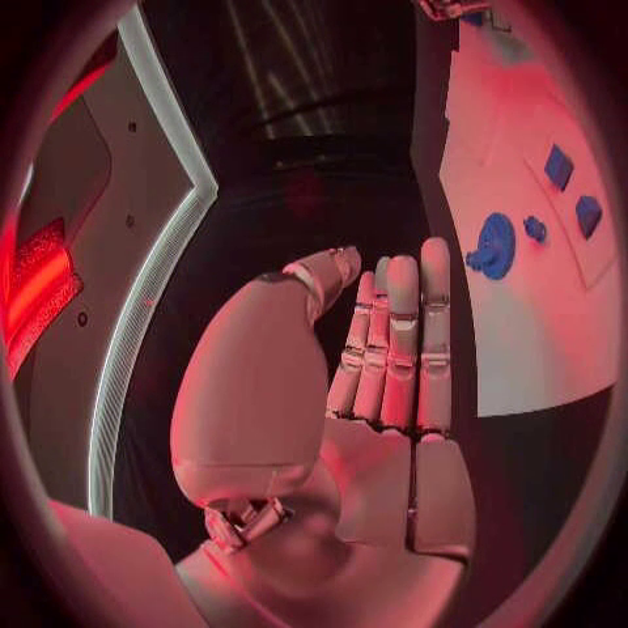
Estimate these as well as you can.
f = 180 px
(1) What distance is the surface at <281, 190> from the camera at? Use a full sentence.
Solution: In camera coordinates, the surface at <281, 190> has a depth of 1.129 metres.
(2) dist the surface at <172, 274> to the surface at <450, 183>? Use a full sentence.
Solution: The surface at <450, 183> lies at a distance from the surface at <172, 274> of about 1.575 metres.
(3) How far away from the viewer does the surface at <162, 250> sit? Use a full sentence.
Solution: The camera's distance to the surface at <162, 250> comes out to 1.004 metres.
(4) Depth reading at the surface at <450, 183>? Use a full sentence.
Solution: Looking through the camera, the surface at <450, 183> is about 0.254 metres away.
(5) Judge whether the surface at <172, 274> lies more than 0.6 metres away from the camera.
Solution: Yes.
